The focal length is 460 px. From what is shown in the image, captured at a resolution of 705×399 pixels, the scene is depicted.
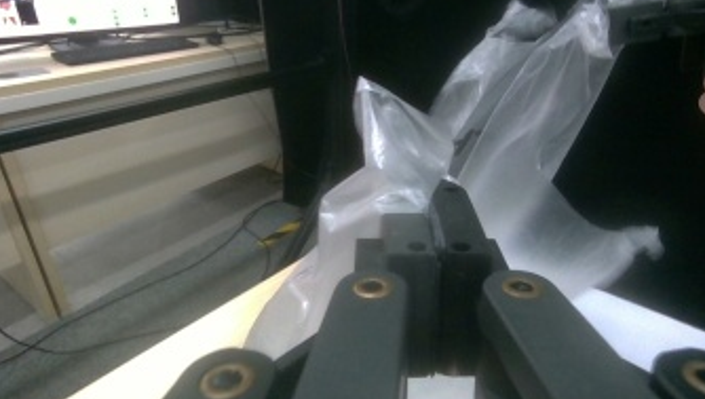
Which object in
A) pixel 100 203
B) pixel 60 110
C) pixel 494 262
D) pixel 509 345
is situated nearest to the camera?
pixel 509 345

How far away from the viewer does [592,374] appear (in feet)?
0.17

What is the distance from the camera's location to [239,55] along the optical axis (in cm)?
161.5

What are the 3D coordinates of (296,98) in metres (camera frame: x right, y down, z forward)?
(-0.199, -0.364, 1.648)

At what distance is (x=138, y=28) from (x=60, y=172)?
62.1 cm

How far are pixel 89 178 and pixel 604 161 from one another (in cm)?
146.8

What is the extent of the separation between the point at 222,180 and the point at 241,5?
0.81 m

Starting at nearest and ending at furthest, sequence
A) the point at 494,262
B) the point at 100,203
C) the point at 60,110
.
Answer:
the point at 494,262 → the point at 60,110 → the point at 100,203

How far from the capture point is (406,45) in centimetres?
141.4

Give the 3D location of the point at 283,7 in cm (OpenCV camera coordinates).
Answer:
(-21.0, -59.2, 140.4)

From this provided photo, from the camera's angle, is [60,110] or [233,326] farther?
[60,110]

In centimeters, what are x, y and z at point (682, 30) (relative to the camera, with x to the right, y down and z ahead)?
(19.5, -10.0, 25.5)

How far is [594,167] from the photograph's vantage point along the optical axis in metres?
1.15

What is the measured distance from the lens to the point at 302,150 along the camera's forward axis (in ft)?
5.73

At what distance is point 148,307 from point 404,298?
161.8 cm

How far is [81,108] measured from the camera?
1.28 metres

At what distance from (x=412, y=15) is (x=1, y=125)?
1.13 meters

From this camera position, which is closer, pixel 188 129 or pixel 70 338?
pixel 70 338

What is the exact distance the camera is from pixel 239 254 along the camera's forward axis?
5.770ft

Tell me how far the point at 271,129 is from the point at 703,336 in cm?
168.0

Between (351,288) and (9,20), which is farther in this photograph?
(9,20)

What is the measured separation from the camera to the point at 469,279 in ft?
0.26

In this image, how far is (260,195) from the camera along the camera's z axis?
213.7cm
